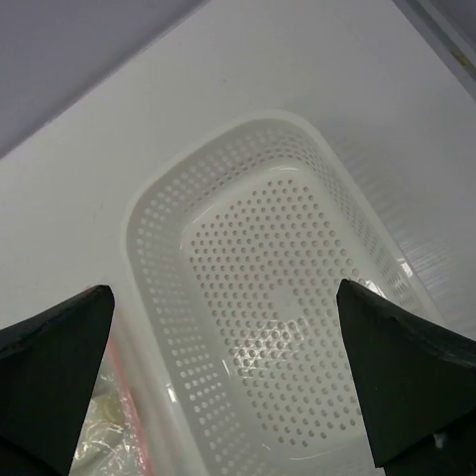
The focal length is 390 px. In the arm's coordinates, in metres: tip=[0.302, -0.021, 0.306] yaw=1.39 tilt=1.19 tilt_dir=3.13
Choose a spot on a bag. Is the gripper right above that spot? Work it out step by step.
Bag: pixel (108, 427)
Where the gripper would land: (340, 330)
Gap right in the image ≈ -0.279 m
Gap up in the image ≈ -0.106 m
Image right, in the arm's axes = (cos(yaw), sin(yaw)) = (cos(1.39), sin(1.39)) = (0.180, 0.984)
Image up, in the arm's axes = (-sin(yaw), cos(yaw)) = (-0.984, 0.180)
Move = gap right × image right + gap up × image up = -0.279 × (0.180, 0.984) + (-0.106) × (-0.984, 0.180) = (0.054, -0.294) m
Target = tip + move = (0.302, -0.021) + (0.054, -0.294) = (0.356, -0.315) m
Distance to move = √(0.054² + (-0.294)²) = 0.299 m
Lined up (within 0.02 m)? 0.299 ≥ 0.02, so no
